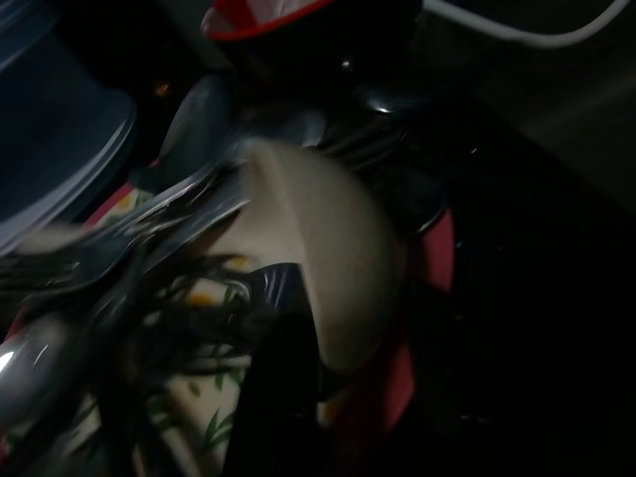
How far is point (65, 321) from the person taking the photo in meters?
0.15

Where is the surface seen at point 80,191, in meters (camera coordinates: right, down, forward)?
(-0.173, -0.031, 0.288)

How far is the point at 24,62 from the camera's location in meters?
0.27

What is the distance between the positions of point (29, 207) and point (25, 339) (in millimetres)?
187

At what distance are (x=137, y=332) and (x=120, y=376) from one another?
0.052ft

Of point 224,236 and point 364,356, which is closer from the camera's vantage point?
point 364,356

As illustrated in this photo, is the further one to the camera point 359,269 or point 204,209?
point 204,209

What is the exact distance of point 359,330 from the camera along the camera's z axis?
88 mm

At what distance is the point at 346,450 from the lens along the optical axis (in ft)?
0.30

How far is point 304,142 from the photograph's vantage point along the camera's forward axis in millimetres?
159

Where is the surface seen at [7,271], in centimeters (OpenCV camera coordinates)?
(-13.2, 1.6, 16.9)

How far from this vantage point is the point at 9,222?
0.948ft

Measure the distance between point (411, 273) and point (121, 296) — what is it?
10.7 cm

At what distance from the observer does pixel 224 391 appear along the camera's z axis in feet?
0.42

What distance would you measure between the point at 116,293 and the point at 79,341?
2.1 cm

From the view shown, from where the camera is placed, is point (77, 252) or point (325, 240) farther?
point (77, 252)

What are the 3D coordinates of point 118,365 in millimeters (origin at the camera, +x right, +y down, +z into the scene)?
(-74, 47, 146)

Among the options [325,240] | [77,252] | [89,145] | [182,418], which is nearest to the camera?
[325,240]

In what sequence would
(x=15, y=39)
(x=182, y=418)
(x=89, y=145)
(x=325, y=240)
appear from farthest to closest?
(x=89, y=145) > (x=15, y=39) > (x=182, y=418) > (x=325, y=240)

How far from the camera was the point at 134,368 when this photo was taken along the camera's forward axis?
0.473ft

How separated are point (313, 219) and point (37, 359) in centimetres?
12.5

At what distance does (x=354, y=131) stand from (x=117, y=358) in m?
0.13

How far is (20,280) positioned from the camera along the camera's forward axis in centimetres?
16.6
